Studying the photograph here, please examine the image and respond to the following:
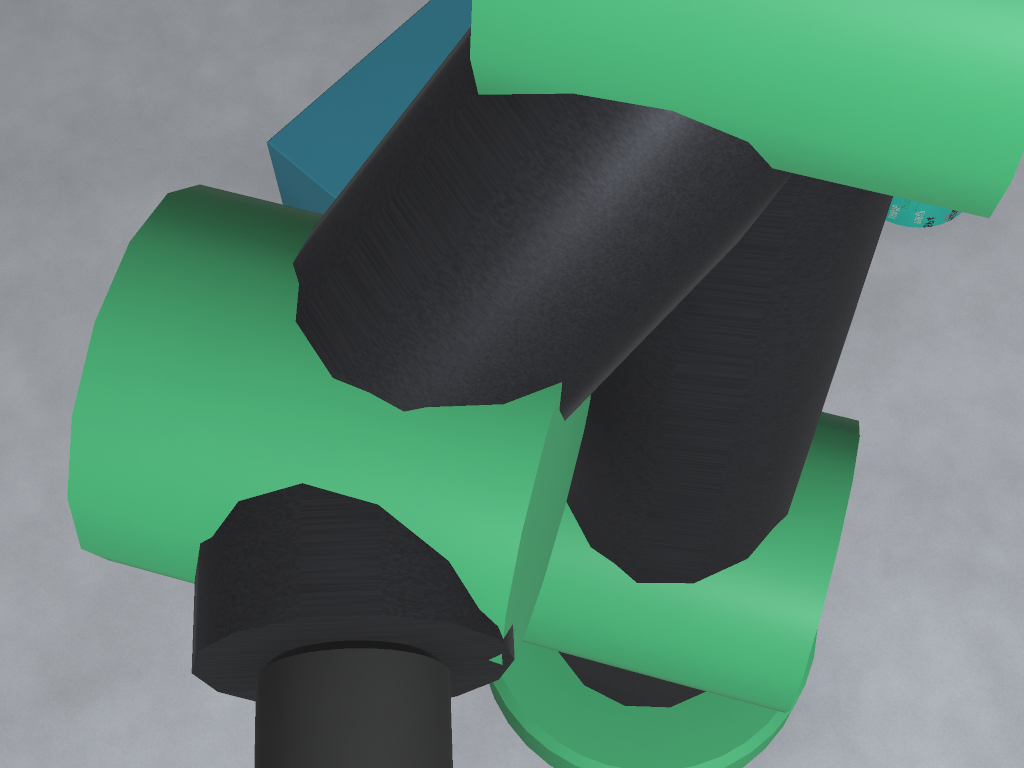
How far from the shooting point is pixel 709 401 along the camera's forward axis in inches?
19.29

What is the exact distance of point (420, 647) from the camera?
0.444m

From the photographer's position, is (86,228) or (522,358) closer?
(522,358)

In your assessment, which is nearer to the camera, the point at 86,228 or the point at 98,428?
the point at 98,428

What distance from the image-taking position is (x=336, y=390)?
0.432m

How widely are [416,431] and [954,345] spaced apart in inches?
18.10

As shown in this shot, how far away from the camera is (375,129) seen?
0.811 meters

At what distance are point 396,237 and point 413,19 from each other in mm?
443

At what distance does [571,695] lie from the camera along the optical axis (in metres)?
0.720

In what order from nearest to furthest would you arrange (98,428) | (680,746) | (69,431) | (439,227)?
(439,227) < (98,428) < (680,746) < (69,431)

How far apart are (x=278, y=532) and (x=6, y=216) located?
48.7cm

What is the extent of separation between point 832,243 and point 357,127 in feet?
1.362

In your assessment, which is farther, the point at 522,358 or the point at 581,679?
the point at 581,679

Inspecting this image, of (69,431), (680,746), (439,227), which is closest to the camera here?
(439,227)

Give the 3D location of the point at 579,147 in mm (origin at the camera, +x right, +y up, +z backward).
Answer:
(15, 53, -388)

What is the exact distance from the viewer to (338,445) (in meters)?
0.432

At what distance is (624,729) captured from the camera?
0.714 metres

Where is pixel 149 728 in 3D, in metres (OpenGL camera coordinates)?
(-0.157, -0.149, -0.752)

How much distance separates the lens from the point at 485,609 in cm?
43.7

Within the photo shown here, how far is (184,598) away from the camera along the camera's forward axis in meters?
0.777

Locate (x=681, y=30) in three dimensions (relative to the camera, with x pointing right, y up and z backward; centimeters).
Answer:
(3.5, 7.3, -35.8)

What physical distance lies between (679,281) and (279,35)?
53.8 centimetres

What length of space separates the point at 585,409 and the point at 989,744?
0.326 meters
